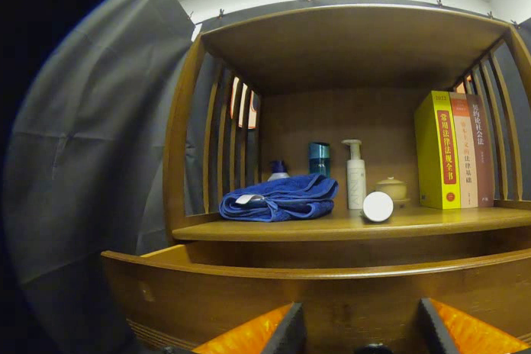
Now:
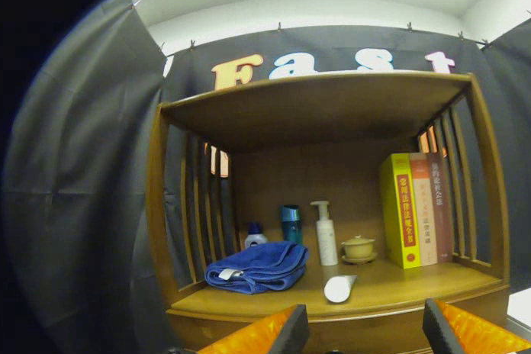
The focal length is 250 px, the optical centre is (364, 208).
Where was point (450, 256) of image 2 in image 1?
[491, 201]
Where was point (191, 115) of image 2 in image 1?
[227, 42]
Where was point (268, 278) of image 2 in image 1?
[294, 201]
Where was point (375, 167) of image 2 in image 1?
[411, 111]
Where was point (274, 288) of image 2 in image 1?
[298, 215]
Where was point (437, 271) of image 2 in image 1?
[478, 213]
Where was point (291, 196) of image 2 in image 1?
[321, 136]
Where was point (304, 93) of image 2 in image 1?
[345, 23]
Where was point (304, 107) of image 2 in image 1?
[345, 40]
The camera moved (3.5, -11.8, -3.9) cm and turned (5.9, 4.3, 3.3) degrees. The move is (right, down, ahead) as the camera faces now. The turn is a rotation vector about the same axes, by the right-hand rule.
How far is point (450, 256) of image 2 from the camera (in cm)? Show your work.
In image 1: (491, 201)
Lens distortion: too large to triangulate
Estimated depth ≈ 57.2 cm
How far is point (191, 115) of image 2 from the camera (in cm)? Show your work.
In image 1: (227, 42)
Lens distortion: too large to triangulate
Estimated depth ≈ 41.5 cm
